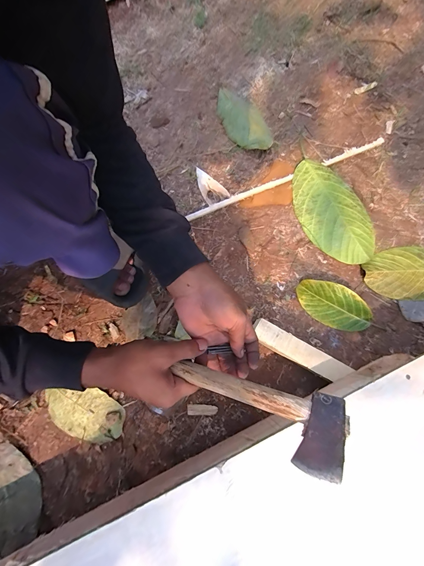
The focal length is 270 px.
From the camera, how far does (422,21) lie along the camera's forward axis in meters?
0.674

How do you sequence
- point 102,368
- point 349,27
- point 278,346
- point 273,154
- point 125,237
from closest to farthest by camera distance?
point 102,368 < point 125,237 < point 278,346 < point 273,154 < point 349,27

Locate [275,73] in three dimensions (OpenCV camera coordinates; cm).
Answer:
(15.0, -49.7, 63.7)

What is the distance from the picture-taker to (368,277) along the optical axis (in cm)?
52.4

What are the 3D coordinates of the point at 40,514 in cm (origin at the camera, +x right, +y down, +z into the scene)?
(-28.4, 38.3, 44.5)

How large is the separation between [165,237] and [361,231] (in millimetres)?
412

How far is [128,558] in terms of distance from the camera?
320 mm

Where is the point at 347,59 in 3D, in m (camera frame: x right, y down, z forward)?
(0.326, -0.537, 0.647)

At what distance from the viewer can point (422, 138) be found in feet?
1.963

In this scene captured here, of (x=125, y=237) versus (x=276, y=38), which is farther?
(x=276, y=38)

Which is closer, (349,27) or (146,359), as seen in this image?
(146,359)

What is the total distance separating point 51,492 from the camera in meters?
0.455

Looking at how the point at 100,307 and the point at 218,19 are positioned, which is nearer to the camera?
the point at 100,307

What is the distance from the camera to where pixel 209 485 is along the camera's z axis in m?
0.344

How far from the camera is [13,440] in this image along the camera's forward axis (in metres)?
0.468

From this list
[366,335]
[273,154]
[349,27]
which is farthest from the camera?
[349,27]

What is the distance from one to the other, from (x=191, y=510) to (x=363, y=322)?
1.337 feet

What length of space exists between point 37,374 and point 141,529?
0.231m

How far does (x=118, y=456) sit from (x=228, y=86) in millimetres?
796

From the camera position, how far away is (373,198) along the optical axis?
569 millimetres

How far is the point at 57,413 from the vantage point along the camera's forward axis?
1.548 feet

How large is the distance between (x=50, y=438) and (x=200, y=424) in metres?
0.265

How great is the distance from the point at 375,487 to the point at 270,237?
0.423 meters
